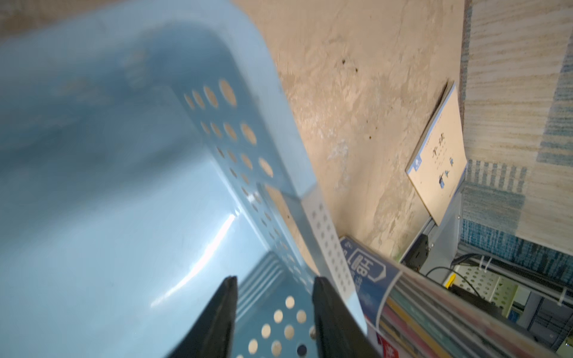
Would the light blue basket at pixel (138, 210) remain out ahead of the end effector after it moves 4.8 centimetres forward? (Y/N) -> N
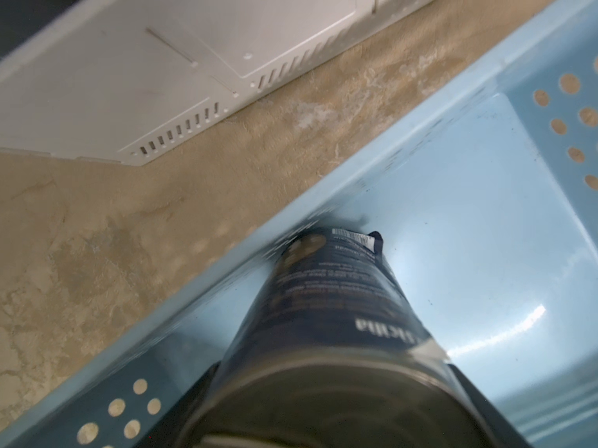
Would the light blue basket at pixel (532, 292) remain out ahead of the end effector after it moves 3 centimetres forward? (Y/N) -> Y
